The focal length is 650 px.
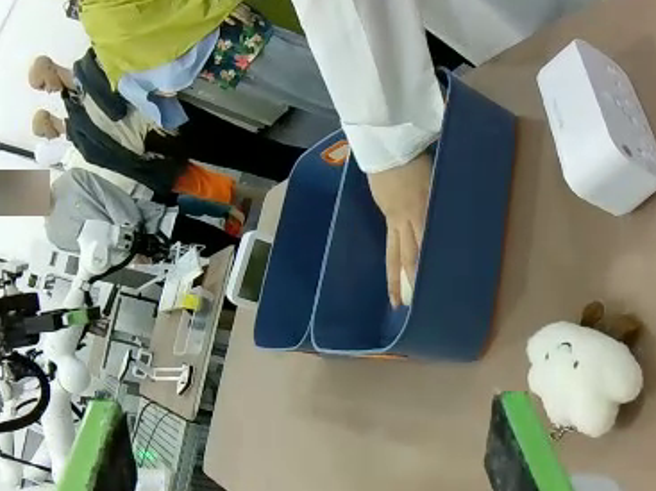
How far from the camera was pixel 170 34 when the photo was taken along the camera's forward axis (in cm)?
216.2

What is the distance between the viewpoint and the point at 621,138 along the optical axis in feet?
1.358

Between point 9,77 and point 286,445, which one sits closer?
point 286,445

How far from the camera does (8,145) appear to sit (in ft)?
15.452

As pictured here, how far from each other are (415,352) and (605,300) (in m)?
0.170

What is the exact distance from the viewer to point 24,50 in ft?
16.024

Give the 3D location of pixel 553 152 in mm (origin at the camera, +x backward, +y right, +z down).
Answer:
(-567, 207, -85)

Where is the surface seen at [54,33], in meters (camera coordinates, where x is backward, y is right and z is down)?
(-5.026, -2.370, -1.811)

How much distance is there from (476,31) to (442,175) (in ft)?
0.908

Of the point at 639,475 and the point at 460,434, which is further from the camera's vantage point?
the point at 460,434

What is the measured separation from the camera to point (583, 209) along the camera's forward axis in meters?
0.509

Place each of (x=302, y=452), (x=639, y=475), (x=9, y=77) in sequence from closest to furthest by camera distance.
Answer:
(x=639, y=475) → (x=302, y=452) → (x=9, y=77)

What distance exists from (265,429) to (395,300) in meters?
0.431

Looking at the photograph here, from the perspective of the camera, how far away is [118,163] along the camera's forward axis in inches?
116.52

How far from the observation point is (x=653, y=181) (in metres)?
0.419

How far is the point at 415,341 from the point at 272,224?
0.790 m

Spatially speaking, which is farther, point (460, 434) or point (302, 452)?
point (302, 452)

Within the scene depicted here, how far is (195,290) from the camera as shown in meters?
2.234

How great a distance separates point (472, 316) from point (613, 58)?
0.873 ft

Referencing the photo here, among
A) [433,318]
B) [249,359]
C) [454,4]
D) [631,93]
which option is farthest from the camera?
[249,359]

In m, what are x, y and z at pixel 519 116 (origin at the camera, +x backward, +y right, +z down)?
(-0.630, 0.194, -0.131)

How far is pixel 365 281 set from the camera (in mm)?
733

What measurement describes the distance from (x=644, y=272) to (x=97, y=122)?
2.840m
